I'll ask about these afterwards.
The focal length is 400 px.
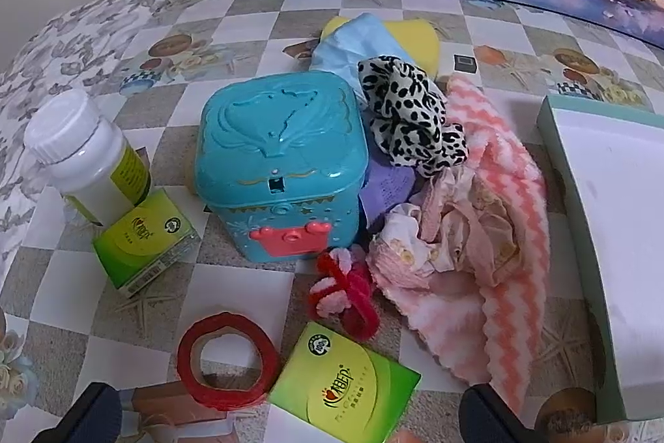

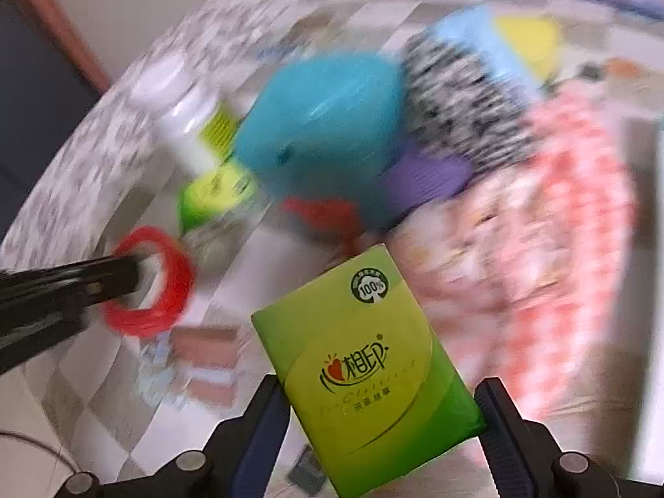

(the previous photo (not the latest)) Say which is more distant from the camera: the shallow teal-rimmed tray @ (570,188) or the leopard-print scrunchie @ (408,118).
The shallow teal-rimmed tray.
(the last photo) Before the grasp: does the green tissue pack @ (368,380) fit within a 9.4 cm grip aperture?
Yes.
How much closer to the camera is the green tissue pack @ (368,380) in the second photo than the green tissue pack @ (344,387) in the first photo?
8.3 cm.
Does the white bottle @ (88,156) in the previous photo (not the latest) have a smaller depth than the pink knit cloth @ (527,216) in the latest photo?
No.
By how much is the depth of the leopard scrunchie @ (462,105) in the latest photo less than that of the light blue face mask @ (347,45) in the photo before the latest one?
10.7 cm.
